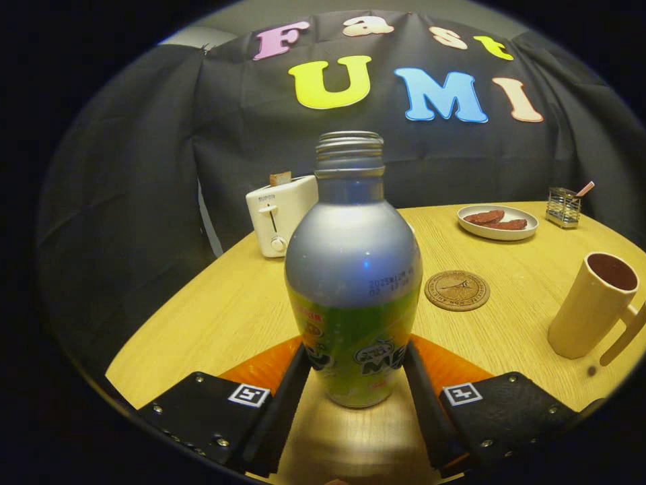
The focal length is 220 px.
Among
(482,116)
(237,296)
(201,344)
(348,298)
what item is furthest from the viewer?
(482,116)

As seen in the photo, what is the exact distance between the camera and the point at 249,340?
246 millimetres

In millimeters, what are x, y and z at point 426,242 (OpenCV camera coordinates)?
(212, -2, 420)

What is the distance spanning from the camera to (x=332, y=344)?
0.305ft

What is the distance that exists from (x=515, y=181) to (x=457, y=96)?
1.475 ft

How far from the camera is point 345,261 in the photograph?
7.9 cm

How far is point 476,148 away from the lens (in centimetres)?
58.8

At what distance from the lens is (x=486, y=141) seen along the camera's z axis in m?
0.566

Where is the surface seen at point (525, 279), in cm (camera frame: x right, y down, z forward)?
(29.2, 5.9, 21.6)

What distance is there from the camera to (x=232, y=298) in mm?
358

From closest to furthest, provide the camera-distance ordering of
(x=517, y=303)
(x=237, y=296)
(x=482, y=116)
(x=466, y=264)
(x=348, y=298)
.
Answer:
(x=348, y=298) → (x=517, y=303) → (x=466, y=264) → (x=237, y=296) → (x=482, y=116)

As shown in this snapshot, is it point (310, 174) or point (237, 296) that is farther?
point (310, 174)

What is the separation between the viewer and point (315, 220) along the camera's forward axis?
0.295 ft

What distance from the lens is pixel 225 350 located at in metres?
0.233

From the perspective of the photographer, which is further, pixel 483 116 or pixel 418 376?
pixel 483 116

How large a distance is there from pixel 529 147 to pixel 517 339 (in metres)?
0.926

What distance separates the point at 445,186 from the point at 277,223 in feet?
1.951

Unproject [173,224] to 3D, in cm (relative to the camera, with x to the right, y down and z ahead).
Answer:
(-56.5, -8.1, 68.7)

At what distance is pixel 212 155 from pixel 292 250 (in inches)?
35.54

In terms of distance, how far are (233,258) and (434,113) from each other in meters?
0.843

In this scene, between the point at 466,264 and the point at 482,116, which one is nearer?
the point at 466,264

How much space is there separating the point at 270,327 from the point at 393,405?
18.9 cm

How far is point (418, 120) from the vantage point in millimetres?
601
